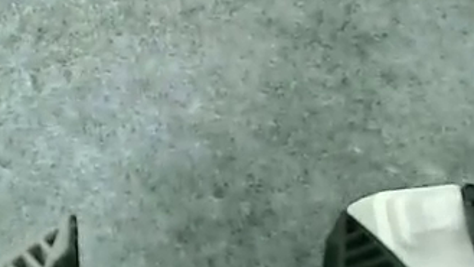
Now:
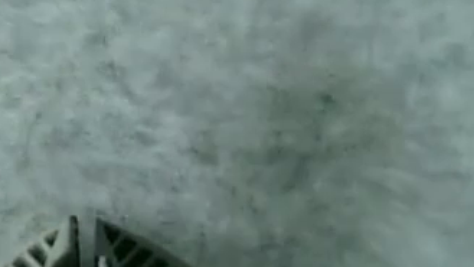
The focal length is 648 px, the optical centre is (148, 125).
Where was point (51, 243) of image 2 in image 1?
on the gripper
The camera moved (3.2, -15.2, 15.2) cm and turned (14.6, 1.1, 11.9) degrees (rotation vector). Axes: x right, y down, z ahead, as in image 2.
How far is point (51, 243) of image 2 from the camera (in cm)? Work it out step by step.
Same point in image 1: it moves with the camera, so can't triangulate
Estimated depth ≈ 12.0 cm
